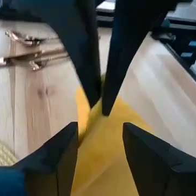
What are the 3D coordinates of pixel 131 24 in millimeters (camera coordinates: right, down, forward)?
(15, -34, 83)

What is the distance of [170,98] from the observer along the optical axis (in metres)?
0.331

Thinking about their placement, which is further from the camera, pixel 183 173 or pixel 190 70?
pixel 190 70

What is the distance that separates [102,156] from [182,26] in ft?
1.680

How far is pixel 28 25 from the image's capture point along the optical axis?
38.1 centimetres

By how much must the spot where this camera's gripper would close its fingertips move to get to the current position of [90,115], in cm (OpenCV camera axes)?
(-0.8, -0.9, 1.0)

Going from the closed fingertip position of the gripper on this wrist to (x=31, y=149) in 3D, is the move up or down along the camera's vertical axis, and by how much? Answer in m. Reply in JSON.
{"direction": "down", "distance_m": 0.040}

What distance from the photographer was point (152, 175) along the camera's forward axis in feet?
0.232

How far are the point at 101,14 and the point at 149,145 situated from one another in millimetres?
462

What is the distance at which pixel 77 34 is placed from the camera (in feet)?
0.293

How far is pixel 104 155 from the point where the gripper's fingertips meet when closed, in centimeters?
11.9

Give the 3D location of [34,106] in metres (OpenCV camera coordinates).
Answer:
(-0.090, 0.012, 0.242)

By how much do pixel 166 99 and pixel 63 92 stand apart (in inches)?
7.34

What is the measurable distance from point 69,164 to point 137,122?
0.712 ft

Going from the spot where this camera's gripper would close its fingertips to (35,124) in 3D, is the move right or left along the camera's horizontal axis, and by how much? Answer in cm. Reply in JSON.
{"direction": "left", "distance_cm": 8.4}

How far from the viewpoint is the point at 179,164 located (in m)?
0.060

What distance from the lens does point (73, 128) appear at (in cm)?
9.4

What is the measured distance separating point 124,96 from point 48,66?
0.471 ft

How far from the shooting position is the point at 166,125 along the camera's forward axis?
284 mm

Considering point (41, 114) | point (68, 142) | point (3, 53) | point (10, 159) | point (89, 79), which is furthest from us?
point (3, 53)

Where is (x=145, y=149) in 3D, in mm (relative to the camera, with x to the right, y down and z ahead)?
(20, 22, 76)

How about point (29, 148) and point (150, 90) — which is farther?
point (150, 90)

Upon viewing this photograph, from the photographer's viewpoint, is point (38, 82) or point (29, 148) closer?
point (29, 148)

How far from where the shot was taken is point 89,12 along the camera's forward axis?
94 millimetres

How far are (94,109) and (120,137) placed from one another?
0.449 feet

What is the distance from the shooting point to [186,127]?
29.3 cm

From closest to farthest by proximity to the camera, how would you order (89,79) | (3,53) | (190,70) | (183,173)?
(183,173) < (89,79) < (3,53) < (190,70)
